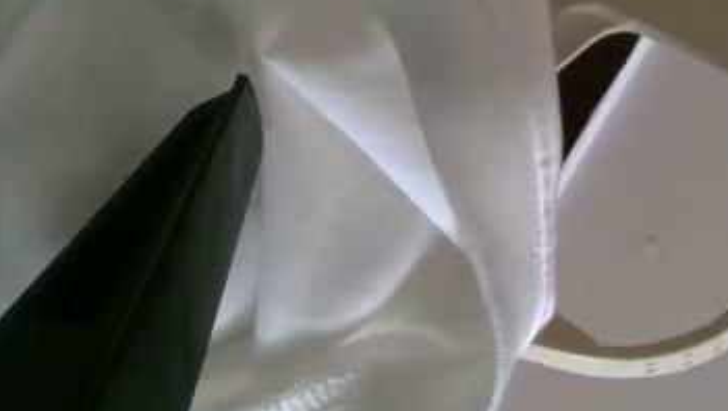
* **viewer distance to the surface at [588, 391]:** 546 millimetres
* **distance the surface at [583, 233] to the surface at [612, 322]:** 82 millimetres
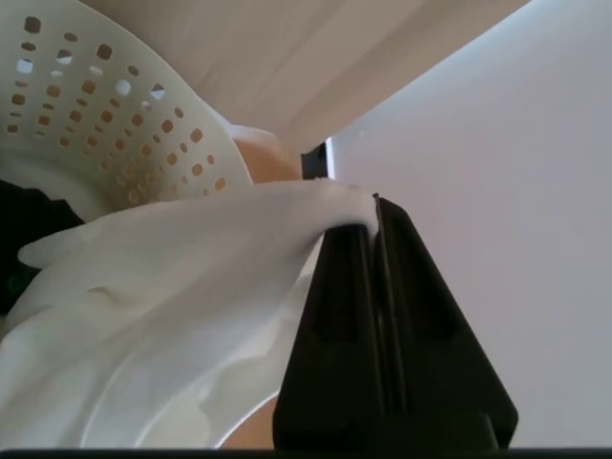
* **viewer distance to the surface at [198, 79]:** 792 millimetres
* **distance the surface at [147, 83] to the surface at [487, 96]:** 507 millimetres
